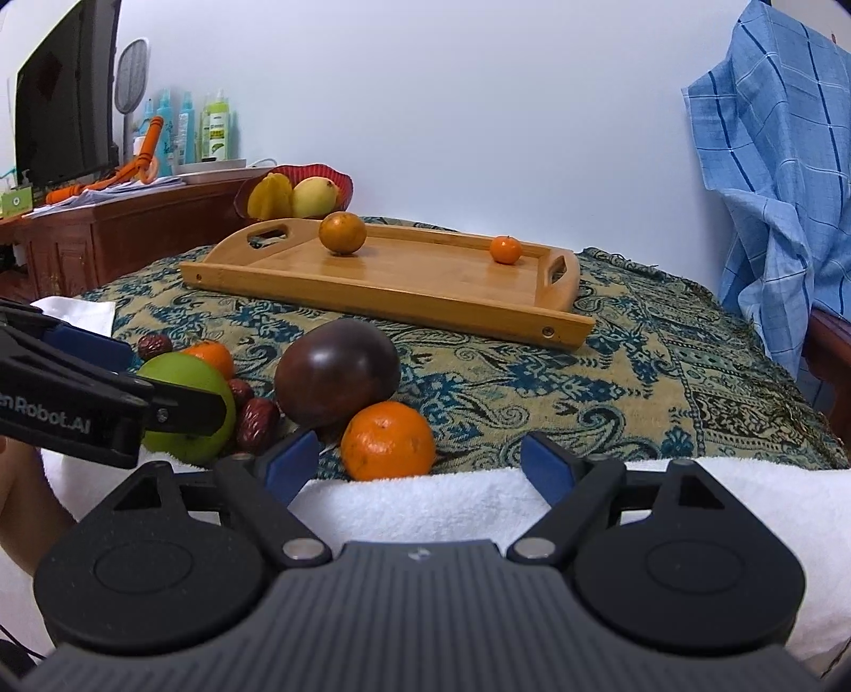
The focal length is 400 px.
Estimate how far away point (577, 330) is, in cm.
25.9
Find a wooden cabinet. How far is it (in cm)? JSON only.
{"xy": [107, 235], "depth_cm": 44.5}
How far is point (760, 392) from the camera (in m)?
0.24
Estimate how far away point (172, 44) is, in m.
0.80
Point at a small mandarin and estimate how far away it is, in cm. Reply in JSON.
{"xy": [506, 249], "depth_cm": 43.3}
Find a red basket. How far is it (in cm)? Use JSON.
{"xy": [298, 195], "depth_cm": 60.1}
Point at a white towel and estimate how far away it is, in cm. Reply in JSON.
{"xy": [452, 506], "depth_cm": 13.9}
